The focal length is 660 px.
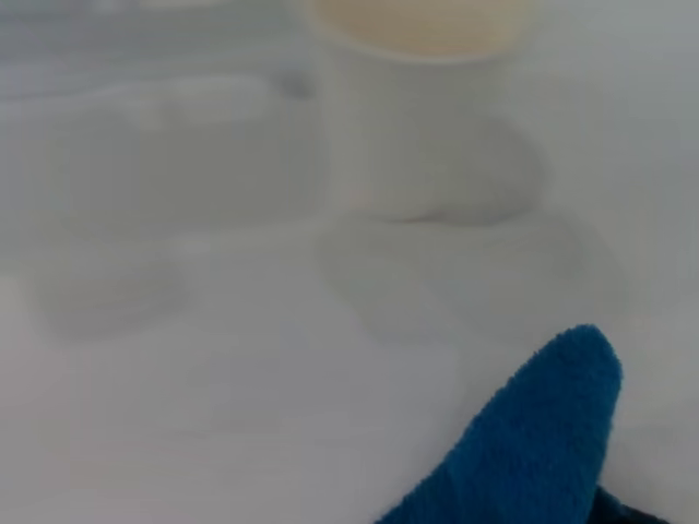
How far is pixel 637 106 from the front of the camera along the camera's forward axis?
336mm

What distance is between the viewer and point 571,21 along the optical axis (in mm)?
371

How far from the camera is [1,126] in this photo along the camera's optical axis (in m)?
0.277

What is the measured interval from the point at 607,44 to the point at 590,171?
9.8 cm

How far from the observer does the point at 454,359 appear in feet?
0.819

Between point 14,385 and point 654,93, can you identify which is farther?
point 654,93

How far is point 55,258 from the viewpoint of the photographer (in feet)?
0.823

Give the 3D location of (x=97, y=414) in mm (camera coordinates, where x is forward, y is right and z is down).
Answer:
(224, -87, 51)

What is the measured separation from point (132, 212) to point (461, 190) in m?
0.140

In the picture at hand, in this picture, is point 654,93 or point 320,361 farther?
point 654,93

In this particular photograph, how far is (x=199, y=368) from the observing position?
0.239m

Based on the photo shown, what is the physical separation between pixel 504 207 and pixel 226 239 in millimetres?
121

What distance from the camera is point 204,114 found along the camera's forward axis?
0.988 feet

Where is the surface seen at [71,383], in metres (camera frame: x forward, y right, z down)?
(0.229, -0.098, 0.041)

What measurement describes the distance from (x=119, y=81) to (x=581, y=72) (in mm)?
229

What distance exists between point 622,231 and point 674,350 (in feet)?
0.188

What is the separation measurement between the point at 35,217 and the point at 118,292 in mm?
45

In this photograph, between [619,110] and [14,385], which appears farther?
[619,110]

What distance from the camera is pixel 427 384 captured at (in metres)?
0.243

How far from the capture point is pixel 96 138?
0.924ft

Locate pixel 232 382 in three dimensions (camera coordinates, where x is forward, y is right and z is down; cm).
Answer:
(23.7, -4.5, 4.3)
